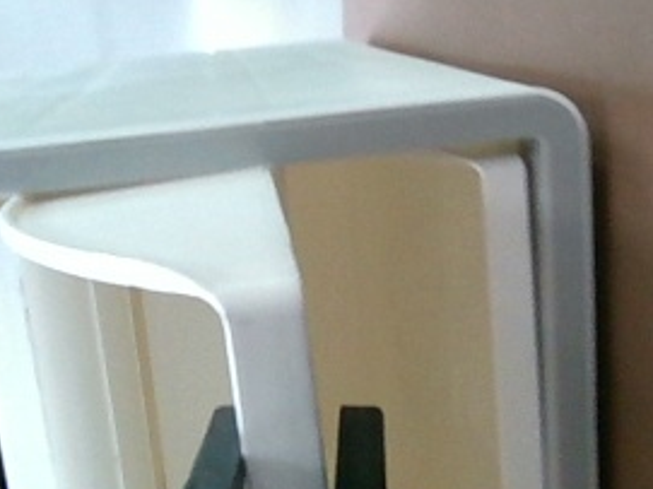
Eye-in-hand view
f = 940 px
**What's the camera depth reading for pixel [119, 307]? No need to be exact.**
About 258 millimeters

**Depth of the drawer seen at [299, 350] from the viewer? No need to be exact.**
About 149 millimeters

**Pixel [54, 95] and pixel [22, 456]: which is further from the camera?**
Pixel [54, 95]

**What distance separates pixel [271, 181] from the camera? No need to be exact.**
About 219 millimeters

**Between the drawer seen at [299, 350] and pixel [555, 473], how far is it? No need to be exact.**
About 148 millimeters

